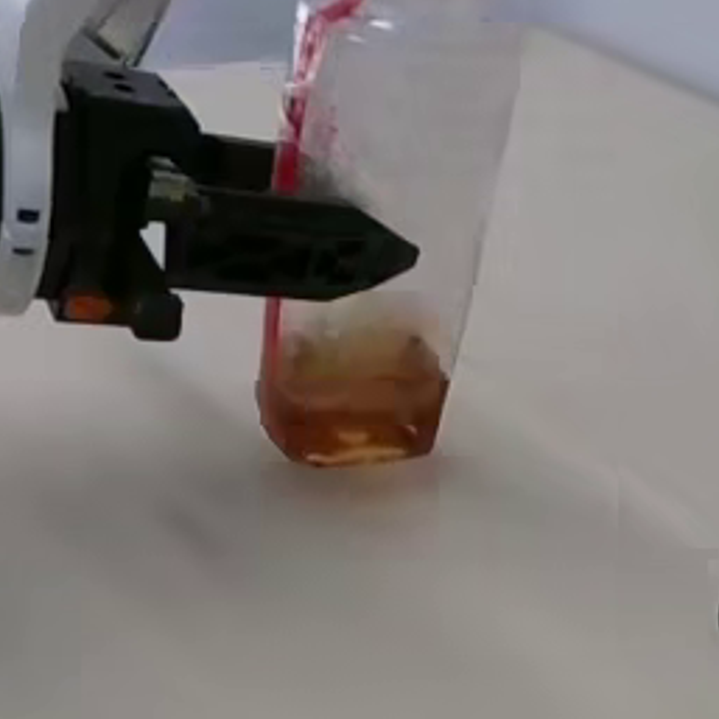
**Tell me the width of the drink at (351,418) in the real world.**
Roughly 6.1 cm

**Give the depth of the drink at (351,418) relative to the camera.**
Roughly 35.8 cm

